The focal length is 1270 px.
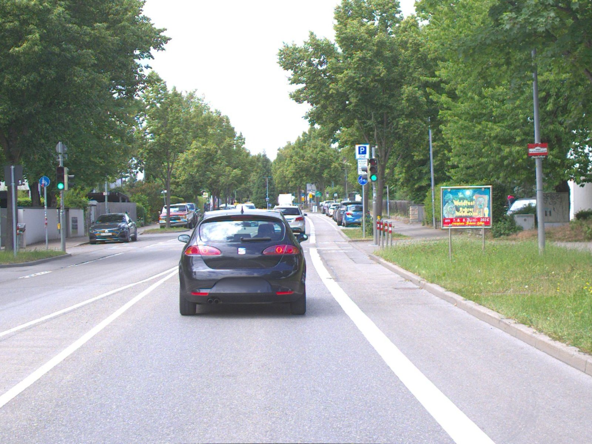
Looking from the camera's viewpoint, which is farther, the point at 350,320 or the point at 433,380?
the point at 350,320

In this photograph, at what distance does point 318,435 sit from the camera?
8213 mm

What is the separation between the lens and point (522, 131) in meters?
42.8

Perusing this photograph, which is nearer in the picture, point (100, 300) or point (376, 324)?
point (376, 324)

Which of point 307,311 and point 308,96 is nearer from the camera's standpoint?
point 307,311

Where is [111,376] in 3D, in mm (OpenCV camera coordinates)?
(-1607, 1337, 11004)

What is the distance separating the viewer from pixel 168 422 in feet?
28.6

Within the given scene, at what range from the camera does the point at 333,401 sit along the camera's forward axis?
31.9 ft

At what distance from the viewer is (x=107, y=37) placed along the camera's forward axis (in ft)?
123

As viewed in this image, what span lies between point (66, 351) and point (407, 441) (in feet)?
18.3

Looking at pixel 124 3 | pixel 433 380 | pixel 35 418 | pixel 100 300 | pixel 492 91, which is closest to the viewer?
pixel 35 418

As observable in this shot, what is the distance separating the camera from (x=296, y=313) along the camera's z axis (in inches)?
653

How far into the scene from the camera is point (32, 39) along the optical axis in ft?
118

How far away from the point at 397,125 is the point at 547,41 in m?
29.1

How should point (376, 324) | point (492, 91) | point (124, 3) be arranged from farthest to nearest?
1. point (492, 91)
2. point (124, 3)
3. point (376, 324)

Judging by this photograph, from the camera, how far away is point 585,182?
5257 centimetres

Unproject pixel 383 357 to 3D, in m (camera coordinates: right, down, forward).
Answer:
(0.85, 1.32, 12.41)

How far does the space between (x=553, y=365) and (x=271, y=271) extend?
4.97m

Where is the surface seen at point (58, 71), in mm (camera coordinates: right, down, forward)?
(-6793, -4253, 36091)

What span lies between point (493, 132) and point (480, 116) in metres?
1.23

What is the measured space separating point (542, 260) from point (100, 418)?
683 inches

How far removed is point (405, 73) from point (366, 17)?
3.39m

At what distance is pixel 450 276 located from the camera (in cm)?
2301
